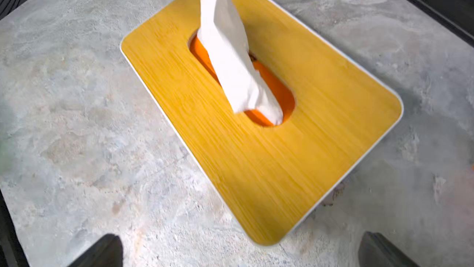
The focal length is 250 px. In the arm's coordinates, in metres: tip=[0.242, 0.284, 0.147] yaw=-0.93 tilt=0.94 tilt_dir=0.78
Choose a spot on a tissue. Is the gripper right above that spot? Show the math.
Tissue: at (222, 38)
Spot straight below the gripper: (255, 243)
Error right in the picture ≈ -0.009 m
Error up in the picture ≈ 0.094 m
Picture right, in the arm's axes = (cos(yaw), sin(yaw)) = (cos(-0.93), sin(-0.93)) = (0.598, -0.802)
Picture up, in the arm's axes = (-sin(yaw), cos(yaw)) = (0.802, 0.598)
Move = error right × picture right + error up × picture up = -0.009 × (0.598, -0.802) + 0.094 × (0.802, 0.598) = (0.070, 0.063) m
New position = tip + move = (0.242, 0.284) + (0.070, 0.063) = (0.312, 0.347) m
Distance to move = √(0.070² + 0.063²) = 0.094 m
Lined up (within 0.02 m)? 0.094 ≥ 0.02, so no
